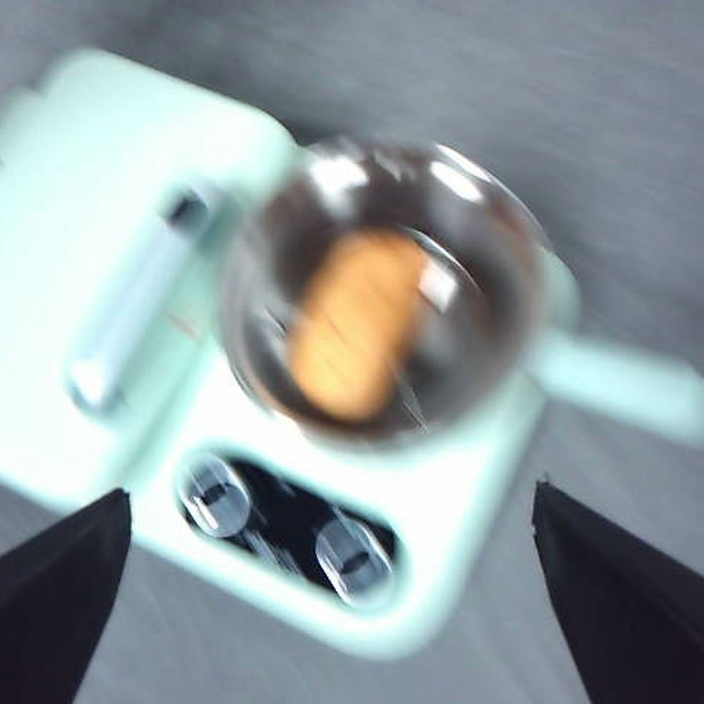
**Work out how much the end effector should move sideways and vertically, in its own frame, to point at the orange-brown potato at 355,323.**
right: 1.0 cm, down: 2.6 cm

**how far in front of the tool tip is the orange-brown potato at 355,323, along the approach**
approximately 18.1 cm

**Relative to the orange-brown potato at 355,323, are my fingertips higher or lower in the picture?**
lower

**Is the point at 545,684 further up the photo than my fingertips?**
no

